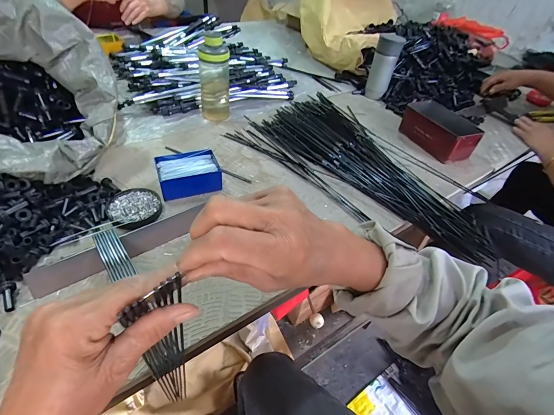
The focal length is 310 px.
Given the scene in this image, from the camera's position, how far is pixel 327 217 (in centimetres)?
57.5

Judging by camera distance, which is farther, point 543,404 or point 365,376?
point 365,376

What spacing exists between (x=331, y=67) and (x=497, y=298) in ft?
3.598

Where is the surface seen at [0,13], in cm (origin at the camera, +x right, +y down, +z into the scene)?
(-45.2, -31.7, 50.3)

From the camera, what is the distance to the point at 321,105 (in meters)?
0.887

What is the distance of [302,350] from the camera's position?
1.188 m

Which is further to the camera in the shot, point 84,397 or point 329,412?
point 329,412

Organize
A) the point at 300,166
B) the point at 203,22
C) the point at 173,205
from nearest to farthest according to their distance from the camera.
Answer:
the point at 173,205
the point at 300,166
the point at 203,22

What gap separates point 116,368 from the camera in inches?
6.99

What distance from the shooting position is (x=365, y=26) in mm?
1495

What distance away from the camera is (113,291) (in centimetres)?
18.2

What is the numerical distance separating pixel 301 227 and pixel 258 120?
664 mm

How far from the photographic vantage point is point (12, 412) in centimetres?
16.0

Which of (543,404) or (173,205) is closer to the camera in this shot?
(543,404)

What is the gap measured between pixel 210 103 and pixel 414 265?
0.667 metres

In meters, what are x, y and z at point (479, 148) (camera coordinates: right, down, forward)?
(0.527, -0.154, 0.798)

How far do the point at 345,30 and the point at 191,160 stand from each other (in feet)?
3.536

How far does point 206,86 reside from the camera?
2.493 feet

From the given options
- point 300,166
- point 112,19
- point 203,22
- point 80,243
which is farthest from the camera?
point 112,19

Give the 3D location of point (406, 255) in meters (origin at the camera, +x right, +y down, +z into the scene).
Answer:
(0.119, 0.044, 0.281)

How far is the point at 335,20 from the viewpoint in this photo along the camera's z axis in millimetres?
1289

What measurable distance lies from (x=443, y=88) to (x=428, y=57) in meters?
0.189

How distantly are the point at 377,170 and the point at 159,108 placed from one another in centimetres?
55.4
